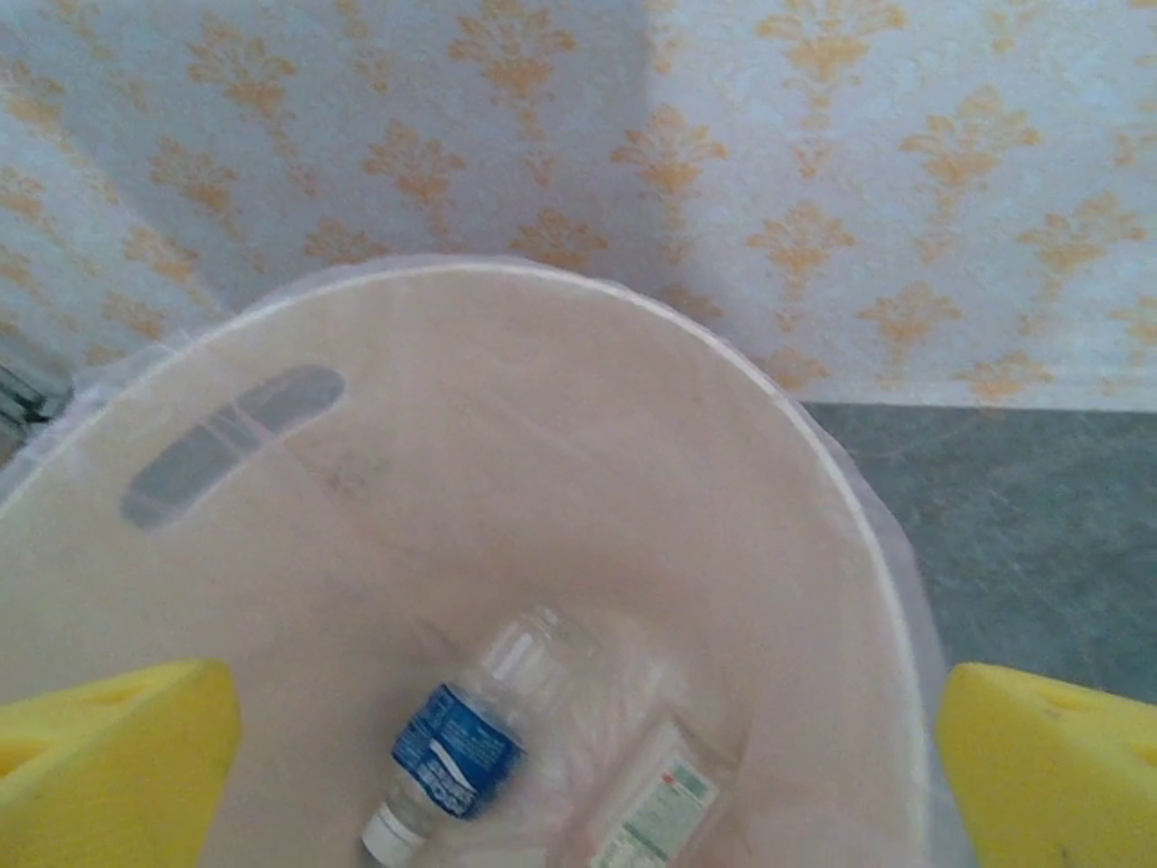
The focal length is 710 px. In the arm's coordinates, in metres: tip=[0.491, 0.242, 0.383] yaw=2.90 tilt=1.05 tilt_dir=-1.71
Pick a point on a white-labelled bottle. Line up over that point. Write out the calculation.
White-labelled bottle: pixel (655, 818)
Spot straight below the gripper: (695, 838)
Offset right in the image ≈ -0.019 m
Offset up in the image ≈ 0.009 m
Image right, in the arm's axes = (cos(yaw), sin(yaw)) = (cos(2.90), sin(2.90)) = (-0.971, 0.239)
Image up, in the arm's axes = (-sin(yaw), cos(yaw)) = (-0.239, -0.971)
Move = offset right × image right + offset up × image up = -0.019 × (-0.971, 0.239) + 0.009 × (-0.239, -0.971) = (0.016, -0.013) m
Target = tip + move = (0.491, 0.242) + (0.016, -0.013) = (0.507, 0.229) m
Distance to move = √(0.016² + (-0.013)²) = 0.021 m
Already lined up (within 0.02 m)? 0.021 ≥ 0.02, so no
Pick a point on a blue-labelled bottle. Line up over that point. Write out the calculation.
Blue-labelled bottle: pixel (452, 745)
Spot straight below the gripper: (695, 838)
Offset right in the image ≈ -0.125 m
Offset up in the image ≈ 0.044 m
Image right, in the arm's axes = (cos(yaw), sin(yaw)) = (cos(2.90), sin(2.90)) = (-0.971, 0.239)
Image up, in the arm's axes = (-sin(yaw), cos(yaw)) = (-0.239, -0.971)
Move = offset right × image right + offset up × image up = -0.125 × (-0.971, 0.239) + 0.044 × (-0.239, -0.971) = (0.111, -0.073) m
Target = tip + move = (0.491, 0.242) + (0.111, -0.073) = (0.602, 0.169) m
Distance to move = √(0.111² + (-0.073)²) = 0.133 m
Already lined up (within 0.02 m)? 0.133 ≥ 0.02, so no
